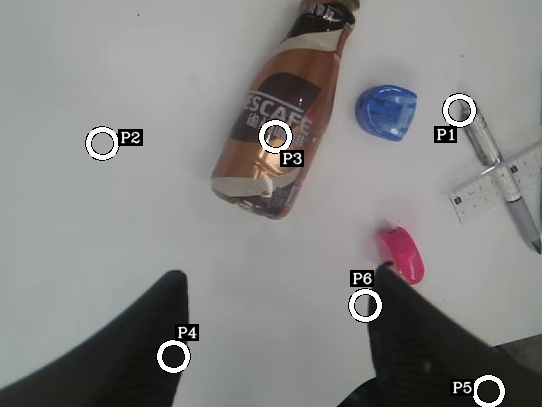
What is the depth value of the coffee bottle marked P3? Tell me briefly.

I'd say 0.248 m.

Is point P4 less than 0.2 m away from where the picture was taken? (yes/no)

Yes

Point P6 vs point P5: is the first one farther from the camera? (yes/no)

Yes

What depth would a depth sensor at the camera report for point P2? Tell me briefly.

About 0.290 m from the camera.

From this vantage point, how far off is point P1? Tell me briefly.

About 0.319 m from the camera.

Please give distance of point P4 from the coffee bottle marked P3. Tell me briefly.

Approximately 0.163 m.

